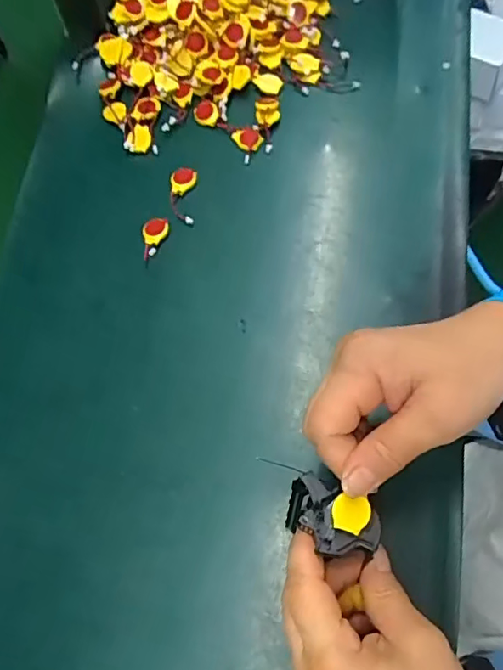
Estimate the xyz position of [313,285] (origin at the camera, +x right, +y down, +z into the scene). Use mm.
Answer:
(48, -30, 401)

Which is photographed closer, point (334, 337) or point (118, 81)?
point (334, 337)

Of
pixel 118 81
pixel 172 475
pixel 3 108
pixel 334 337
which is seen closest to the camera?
pixel 172 475

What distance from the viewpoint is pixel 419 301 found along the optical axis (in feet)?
1.259

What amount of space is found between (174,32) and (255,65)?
75mm

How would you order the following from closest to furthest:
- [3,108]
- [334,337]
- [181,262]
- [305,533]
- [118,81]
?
1. [305,533]
2. [334,337]
3. [181,262]
4. [118,81]
5. [3,108]

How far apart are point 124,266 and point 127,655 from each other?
281 mm

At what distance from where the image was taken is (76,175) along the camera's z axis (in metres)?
0.479

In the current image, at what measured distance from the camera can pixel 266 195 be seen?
446 millimetres

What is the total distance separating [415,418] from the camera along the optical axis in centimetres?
23.1

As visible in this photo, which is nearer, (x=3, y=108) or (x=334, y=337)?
(x=334, y=337)

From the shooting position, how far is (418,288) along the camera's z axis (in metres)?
0.392

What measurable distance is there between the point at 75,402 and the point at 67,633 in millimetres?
155

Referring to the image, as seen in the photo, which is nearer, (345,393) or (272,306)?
(345,393)

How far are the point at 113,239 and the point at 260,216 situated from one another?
0.383 ft

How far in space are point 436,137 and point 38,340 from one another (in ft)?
1.166

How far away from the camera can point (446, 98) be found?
1.590 feet

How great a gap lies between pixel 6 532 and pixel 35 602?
5.2 centimetres

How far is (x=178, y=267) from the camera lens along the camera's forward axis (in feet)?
1.377

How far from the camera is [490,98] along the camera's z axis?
69.1 cm

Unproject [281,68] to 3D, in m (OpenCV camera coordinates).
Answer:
(0.030, -0.219, 0.521)

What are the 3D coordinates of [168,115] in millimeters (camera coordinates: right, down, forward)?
(-66, -171, 499)

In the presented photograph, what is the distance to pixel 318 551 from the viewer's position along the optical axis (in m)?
0.232
